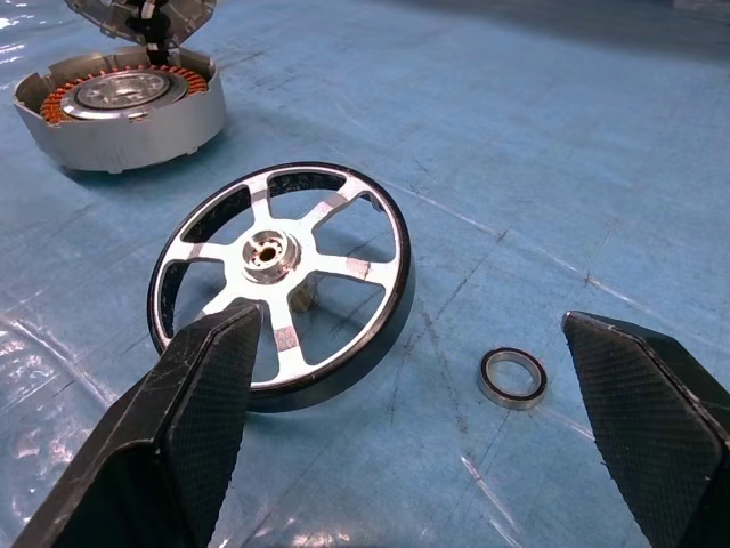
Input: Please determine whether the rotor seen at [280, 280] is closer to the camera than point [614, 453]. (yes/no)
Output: No
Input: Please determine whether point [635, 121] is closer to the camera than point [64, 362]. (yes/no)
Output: No
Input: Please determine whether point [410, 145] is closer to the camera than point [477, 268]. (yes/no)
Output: No
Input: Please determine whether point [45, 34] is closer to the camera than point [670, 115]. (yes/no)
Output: No
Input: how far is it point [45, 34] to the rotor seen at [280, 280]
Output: 41.9 centimetres
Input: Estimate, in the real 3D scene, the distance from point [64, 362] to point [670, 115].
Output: 32.6 centimetres
